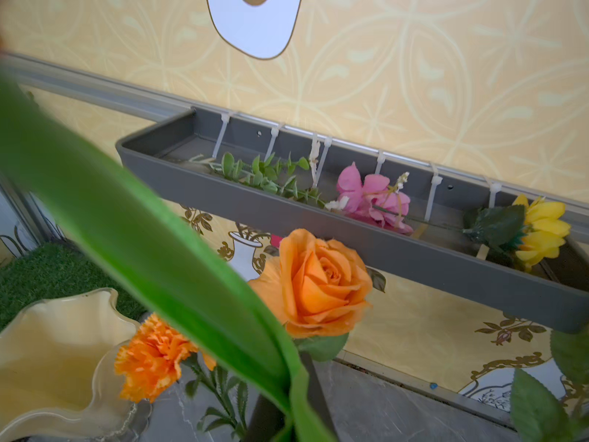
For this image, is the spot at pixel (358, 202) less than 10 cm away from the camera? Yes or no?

No.

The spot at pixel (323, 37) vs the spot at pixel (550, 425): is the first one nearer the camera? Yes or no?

No.

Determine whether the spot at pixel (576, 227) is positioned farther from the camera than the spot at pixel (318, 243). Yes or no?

Yes.

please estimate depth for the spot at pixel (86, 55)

Close to 33.8 cm.

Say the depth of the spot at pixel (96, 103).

I'd say 35.5 cm.

